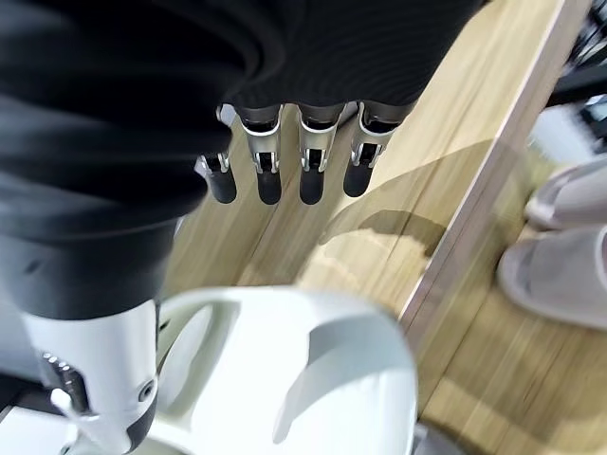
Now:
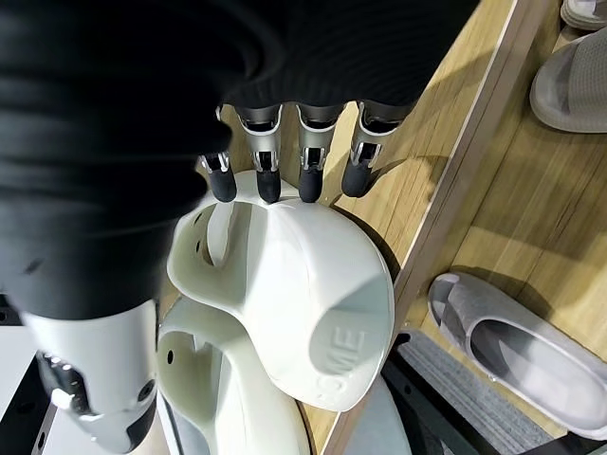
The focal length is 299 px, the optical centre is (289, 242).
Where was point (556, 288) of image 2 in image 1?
out of view
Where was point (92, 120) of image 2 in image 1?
on the gripper
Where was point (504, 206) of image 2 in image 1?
[474, 367]
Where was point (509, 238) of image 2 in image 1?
[479, 400]
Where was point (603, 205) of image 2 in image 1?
[565, 390]
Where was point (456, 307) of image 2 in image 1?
out of view
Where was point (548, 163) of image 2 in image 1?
[514, 335]
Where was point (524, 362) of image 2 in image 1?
out of view
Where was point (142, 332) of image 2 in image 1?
on the gripper
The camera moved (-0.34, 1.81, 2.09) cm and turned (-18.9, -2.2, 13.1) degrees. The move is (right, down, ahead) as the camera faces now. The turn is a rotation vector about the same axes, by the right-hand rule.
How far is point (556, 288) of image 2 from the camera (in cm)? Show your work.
In image 1: out of view, so can't triangulate
Depth by eye ≈ 35.0 cm
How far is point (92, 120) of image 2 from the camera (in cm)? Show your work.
In image 1: it moves with the camera, so can't triangulate
Depth by eye ≈ 4.5 cm
